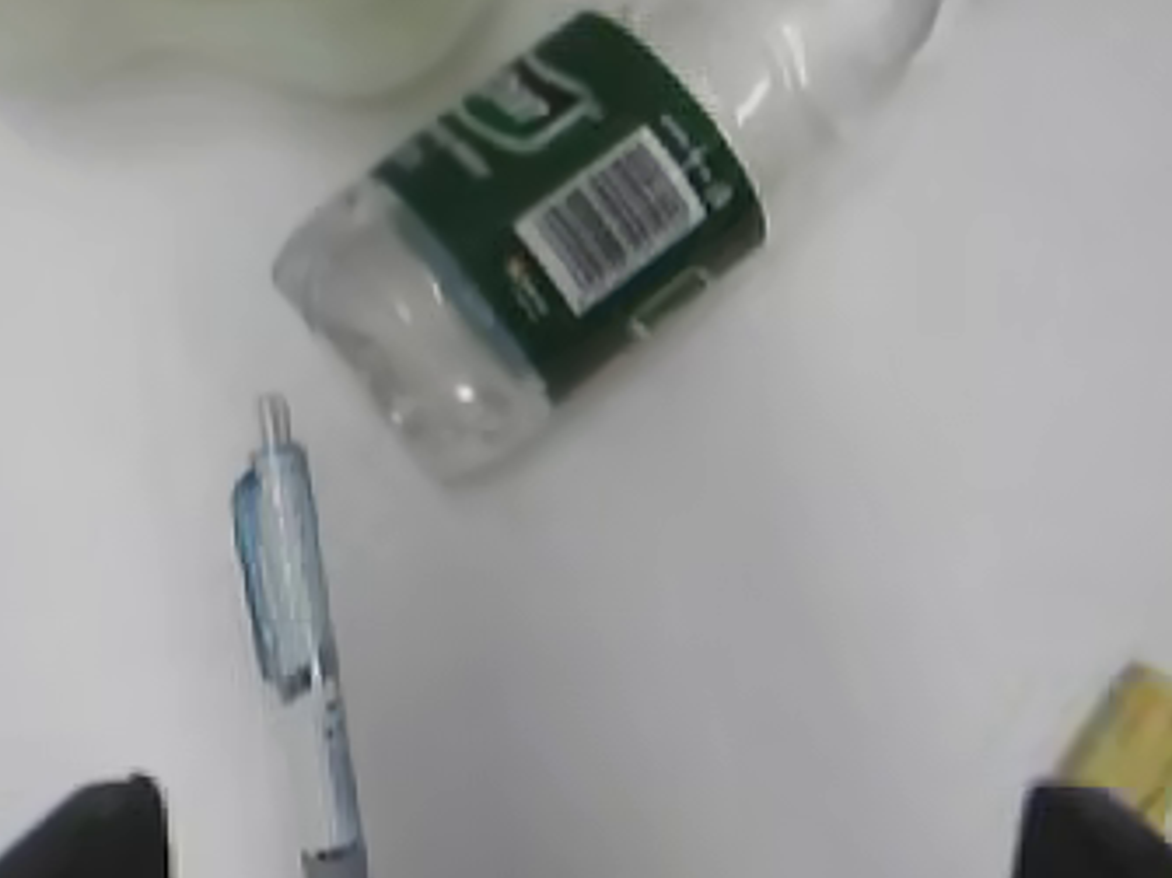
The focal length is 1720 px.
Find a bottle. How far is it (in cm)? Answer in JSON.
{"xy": [523, 246], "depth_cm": 30.6}
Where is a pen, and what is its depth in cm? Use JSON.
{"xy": [281, 550], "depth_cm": 34.8}
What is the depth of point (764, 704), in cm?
36.4
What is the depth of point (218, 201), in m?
0.356
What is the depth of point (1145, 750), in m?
0.365
